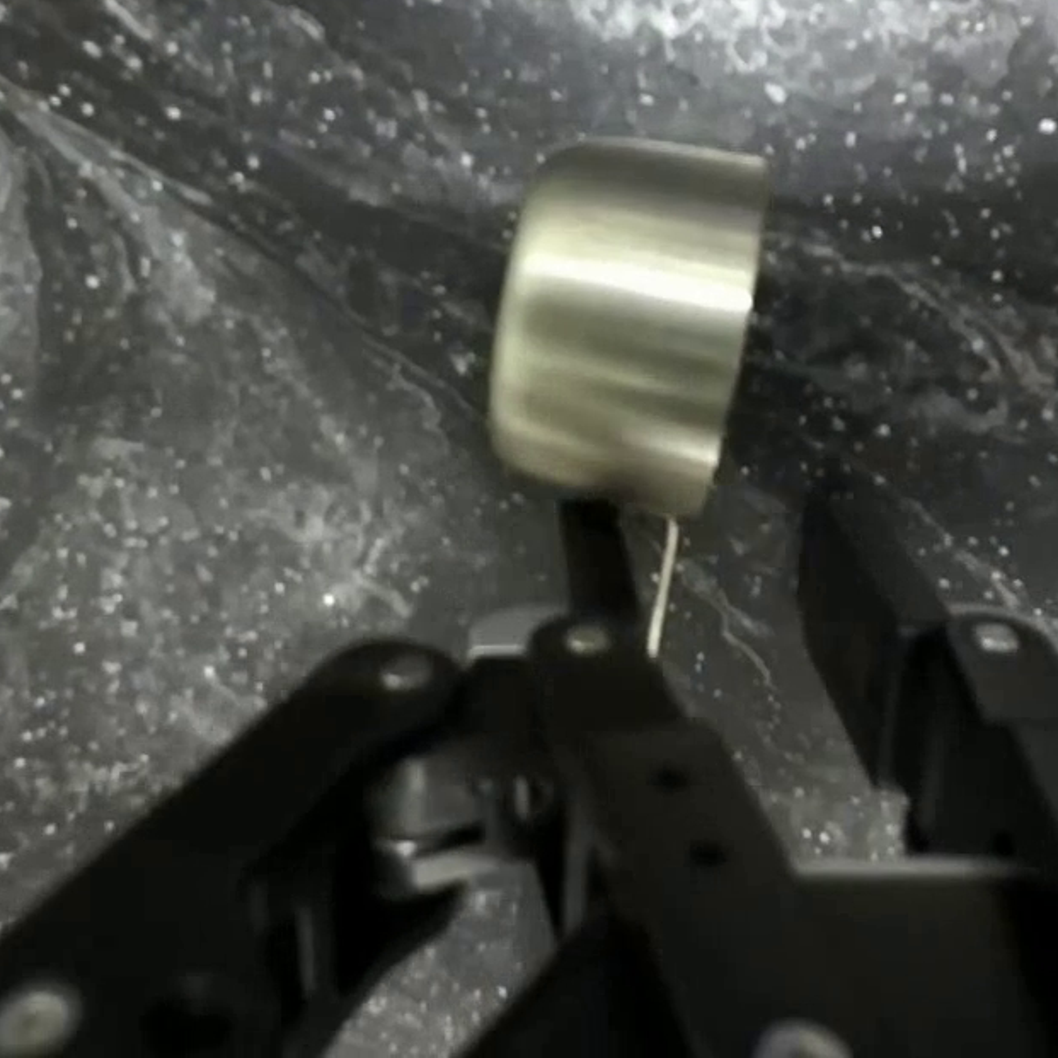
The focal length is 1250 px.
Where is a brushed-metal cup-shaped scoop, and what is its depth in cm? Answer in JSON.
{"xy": [634, 324], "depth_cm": 13.1}
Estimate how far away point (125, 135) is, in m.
0.170
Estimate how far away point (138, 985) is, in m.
0.082
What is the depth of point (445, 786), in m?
0.117
